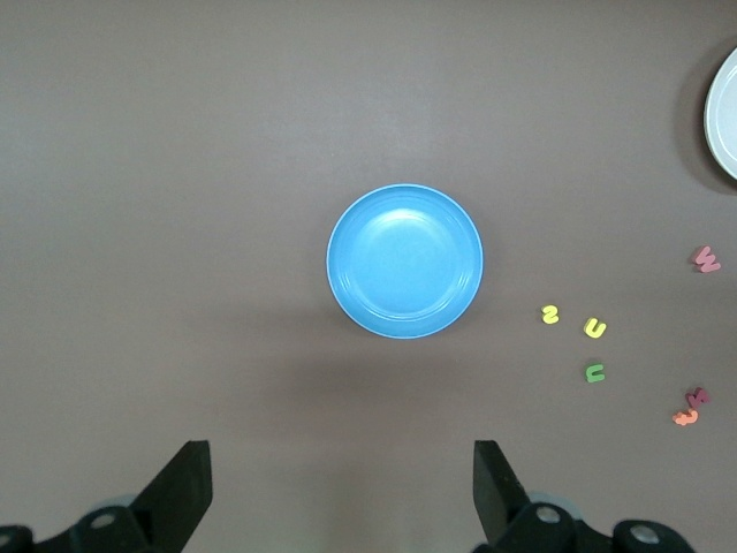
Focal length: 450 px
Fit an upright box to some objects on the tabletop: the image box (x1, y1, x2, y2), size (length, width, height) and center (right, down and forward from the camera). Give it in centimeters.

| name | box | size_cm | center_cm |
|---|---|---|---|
| blue plate | [327, 184, 483, 339] | [19.4, 19.3, 2.1] | [4.6, -1.8, 58.0] |

